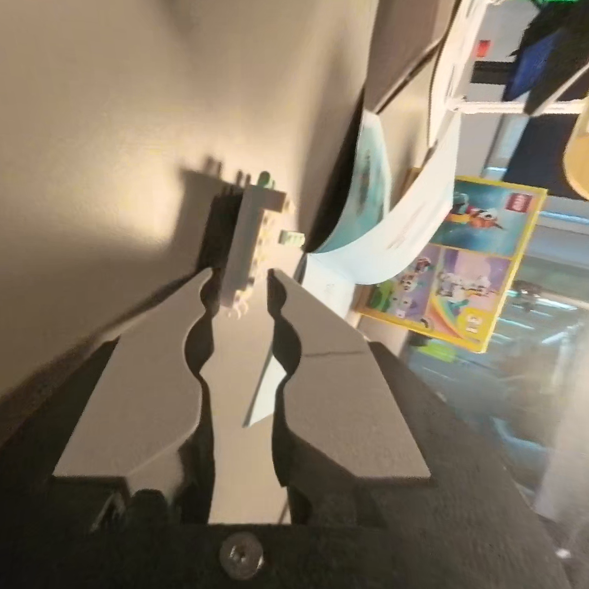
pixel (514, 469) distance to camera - 197in
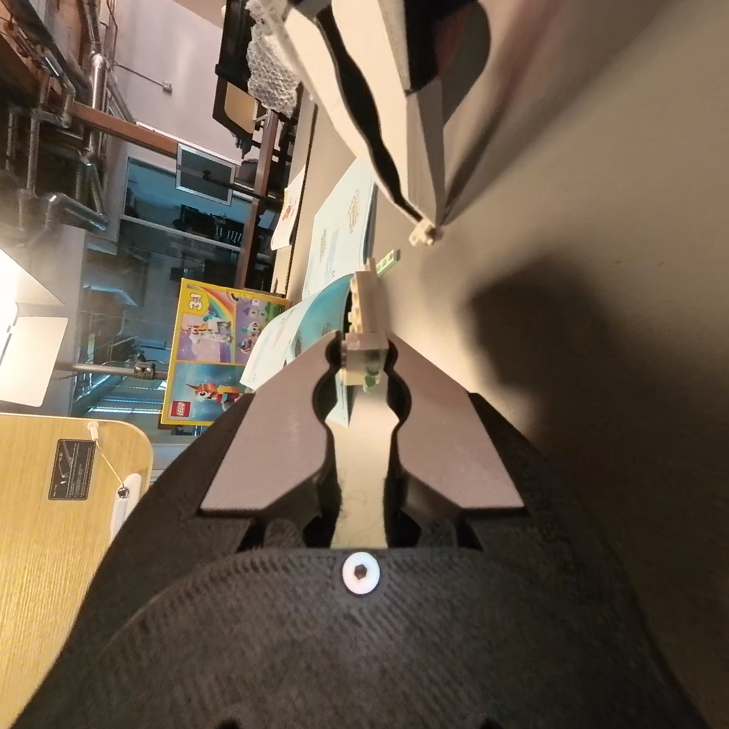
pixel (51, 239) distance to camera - 147in
